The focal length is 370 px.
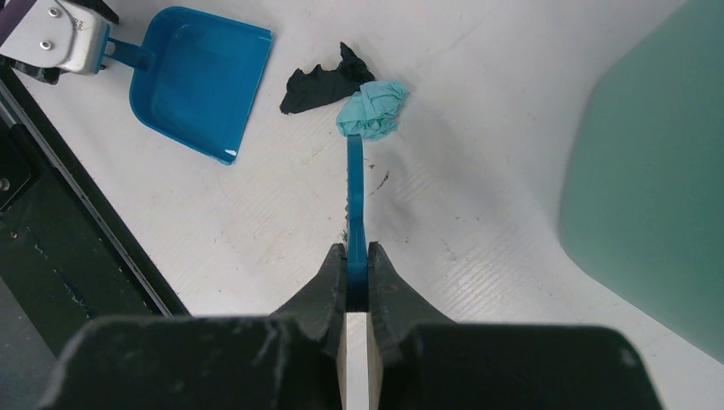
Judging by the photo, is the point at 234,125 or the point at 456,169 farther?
the point at 234,125

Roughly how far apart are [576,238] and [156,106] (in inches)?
15.91

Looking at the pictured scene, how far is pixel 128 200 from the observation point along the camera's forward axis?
372 mm

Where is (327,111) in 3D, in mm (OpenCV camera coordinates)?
(-31, -85, 328)

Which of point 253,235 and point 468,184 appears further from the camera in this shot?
point 253,235

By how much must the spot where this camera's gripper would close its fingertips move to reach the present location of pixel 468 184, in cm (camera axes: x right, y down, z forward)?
(9.1, -3.5, 15.7)

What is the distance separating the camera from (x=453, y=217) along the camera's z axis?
309 mm

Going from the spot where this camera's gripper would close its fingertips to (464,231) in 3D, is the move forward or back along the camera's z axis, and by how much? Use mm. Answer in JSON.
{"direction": "forward", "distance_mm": 158}

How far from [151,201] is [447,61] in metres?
0.31

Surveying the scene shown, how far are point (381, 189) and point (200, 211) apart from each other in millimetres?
180

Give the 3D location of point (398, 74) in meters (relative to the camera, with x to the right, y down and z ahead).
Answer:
(0.032, -0.113, 0.316)

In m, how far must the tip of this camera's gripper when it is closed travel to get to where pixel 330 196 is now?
0.18

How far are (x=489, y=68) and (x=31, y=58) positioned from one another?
0.32 m

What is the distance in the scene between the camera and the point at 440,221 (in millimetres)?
311

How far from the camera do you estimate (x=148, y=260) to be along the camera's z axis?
374mm

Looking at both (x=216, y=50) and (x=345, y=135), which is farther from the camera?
(x=216, y=50)

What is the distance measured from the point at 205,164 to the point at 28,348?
300mm

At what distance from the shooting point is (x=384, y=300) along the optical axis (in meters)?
0.09

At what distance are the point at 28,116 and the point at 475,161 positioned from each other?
480 millimetres

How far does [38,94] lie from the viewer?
389mm

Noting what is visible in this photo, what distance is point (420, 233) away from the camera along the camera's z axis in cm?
31.5

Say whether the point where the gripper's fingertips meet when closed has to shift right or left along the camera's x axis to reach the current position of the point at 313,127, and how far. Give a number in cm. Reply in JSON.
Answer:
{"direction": "left", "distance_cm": 4.2}

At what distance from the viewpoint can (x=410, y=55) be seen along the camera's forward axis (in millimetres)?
313

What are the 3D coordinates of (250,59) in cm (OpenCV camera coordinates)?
(-10.4, -13.7, 33.9)

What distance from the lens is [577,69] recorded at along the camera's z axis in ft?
0.94
